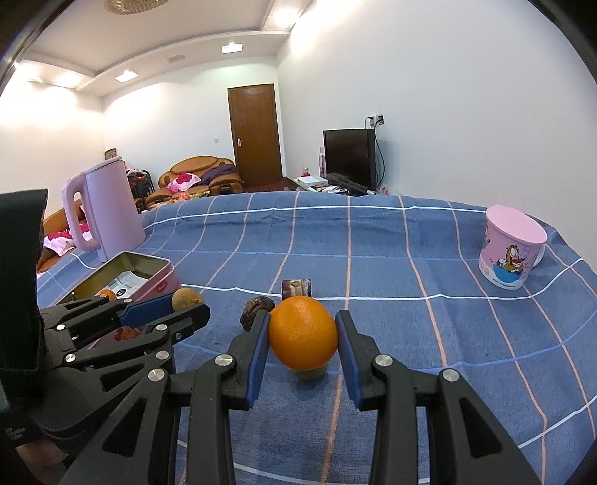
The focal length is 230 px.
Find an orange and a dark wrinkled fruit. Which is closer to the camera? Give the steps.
Orange: at (303, 334), depth ≈ 10.1 cm
Dark wrinkled fruit: at (262, 302), depth ≈ 20.2 cm
Comparison: 10.1 < 20.2
Closer to the camera: orange
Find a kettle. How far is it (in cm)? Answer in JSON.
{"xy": [116, 230], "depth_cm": 37.6}
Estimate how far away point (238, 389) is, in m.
0.067
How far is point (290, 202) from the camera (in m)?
0.386
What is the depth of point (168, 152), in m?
3.371
